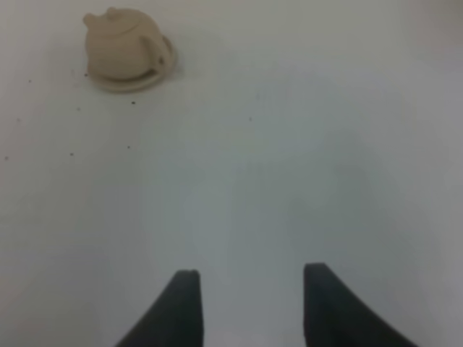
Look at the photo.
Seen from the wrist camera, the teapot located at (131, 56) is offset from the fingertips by 4.0 inches to the left.
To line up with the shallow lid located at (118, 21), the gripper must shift left.
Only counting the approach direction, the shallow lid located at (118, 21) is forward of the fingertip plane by 15.8 inches.
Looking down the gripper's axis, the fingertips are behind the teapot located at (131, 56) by 15.8 inches.
